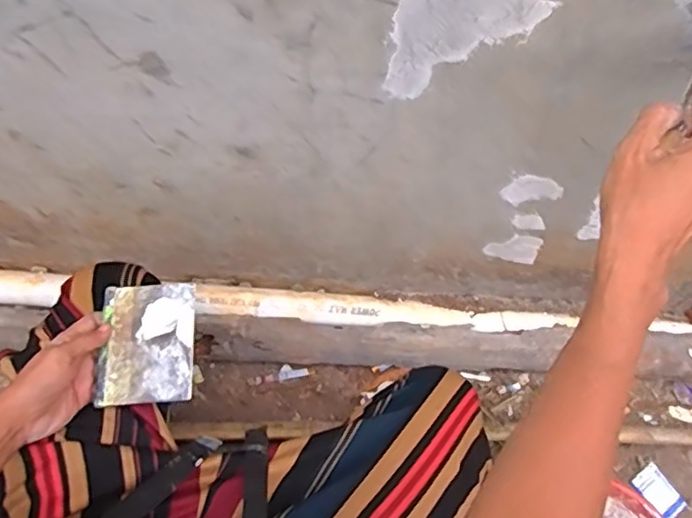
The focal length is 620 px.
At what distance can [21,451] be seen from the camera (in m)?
0.54

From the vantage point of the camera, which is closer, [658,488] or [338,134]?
[338,134]

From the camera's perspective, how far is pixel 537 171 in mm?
585

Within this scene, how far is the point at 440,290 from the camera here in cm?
84.5

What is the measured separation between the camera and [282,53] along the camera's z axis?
18.40 inches

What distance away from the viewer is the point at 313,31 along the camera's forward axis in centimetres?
44.7

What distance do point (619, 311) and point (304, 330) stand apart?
53.4 cm

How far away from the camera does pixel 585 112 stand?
0.51m

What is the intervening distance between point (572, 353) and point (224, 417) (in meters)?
0.56

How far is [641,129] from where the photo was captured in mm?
377

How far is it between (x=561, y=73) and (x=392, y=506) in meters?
0.40

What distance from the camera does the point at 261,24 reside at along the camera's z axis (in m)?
0.44

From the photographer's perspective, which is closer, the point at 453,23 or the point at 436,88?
the point at 453,23

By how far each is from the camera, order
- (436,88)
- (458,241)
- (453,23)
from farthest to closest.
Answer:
(458,241) > (436,88) > (453,23)

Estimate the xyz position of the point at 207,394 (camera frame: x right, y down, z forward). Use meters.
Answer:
(-0.188, 0.183, 0.832)

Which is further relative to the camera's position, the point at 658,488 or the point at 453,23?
the point at 658,488

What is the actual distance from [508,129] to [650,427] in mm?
517

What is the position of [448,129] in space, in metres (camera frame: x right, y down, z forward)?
(0.089, -0.112, 0.532)

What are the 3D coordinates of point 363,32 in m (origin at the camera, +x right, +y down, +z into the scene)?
(0.013, -0.163, 0.442)

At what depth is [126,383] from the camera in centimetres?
57.7

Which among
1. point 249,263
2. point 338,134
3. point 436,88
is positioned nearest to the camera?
point 436,88

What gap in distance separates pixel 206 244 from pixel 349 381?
0.27 metres

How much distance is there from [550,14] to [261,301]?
1.797 feet
